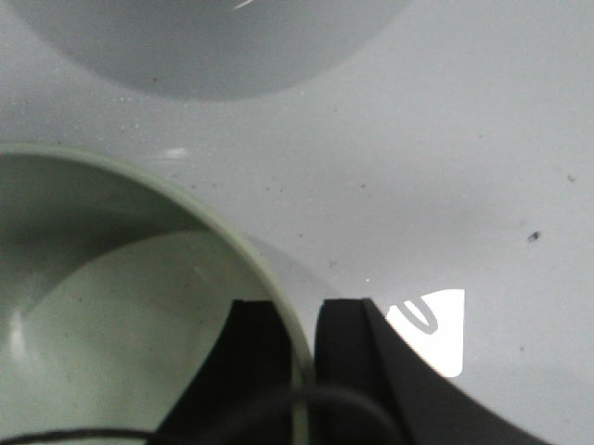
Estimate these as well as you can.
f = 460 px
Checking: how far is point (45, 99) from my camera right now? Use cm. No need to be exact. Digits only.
16
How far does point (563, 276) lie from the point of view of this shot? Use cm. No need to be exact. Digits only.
16
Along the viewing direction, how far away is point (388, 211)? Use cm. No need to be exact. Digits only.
16
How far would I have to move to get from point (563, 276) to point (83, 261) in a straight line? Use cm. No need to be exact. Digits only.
17
